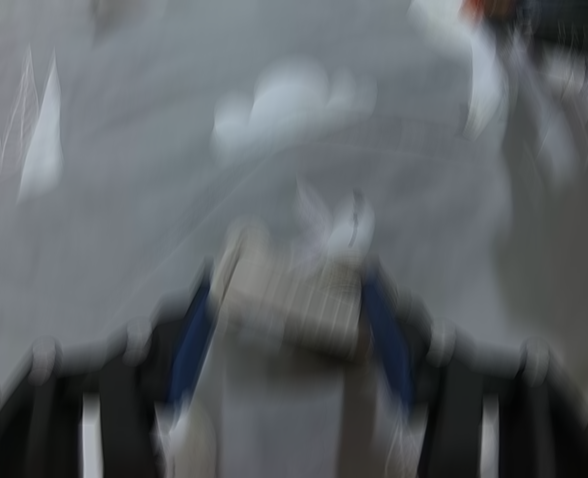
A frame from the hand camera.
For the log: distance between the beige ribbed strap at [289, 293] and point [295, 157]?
approximately 7.3 centimetres
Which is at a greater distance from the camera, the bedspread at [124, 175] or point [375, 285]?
the bedspread at [124, 175]
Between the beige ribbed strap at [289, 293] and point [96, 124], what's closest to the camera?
the beige ribbed strap at [289, 293]
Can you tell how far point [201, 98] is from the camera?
approximately 15.4 centimetres
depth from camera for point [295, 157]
approximately 15.3 centimetres
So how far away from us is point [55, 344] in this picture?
approximately 14.3 centimetres
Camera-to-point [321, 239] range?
approximately 15.0 centimetres
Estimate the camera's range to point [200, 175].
approximately 15.1 centimetres
